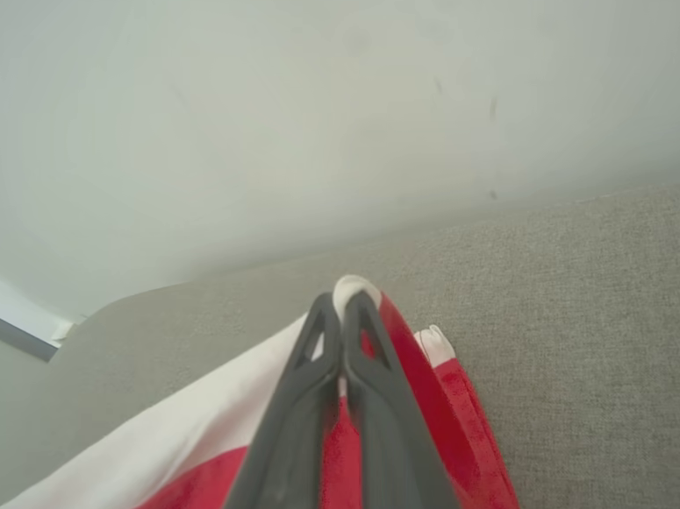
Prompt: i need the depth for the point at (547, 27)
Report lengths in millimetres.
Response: Approximately 308 mm

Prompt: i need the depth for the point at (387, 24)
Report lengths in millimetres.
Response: Approximately 338 mm

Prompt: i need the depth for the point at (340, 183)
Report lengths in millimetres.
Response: Approximately 456 mm

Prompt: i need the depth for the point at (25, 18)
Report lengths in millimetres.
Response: Approximately 421 mm

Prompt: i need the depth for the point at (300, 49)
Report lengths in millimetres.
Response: Approximately 369 mm

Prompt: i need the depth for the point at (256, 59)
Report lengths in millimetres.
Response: Approximately 387 mm

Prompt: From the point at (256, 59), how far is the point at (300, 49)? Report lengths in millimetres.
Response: Approximately 43 mm

